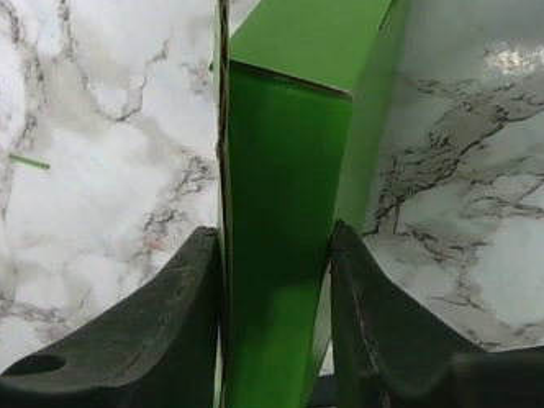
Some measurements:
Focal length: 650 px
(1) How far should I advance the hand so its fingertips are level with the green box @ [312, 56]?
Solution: 1.0 centimetres.
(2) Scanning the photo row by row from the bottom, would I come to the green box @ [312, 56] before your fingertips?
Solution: No.
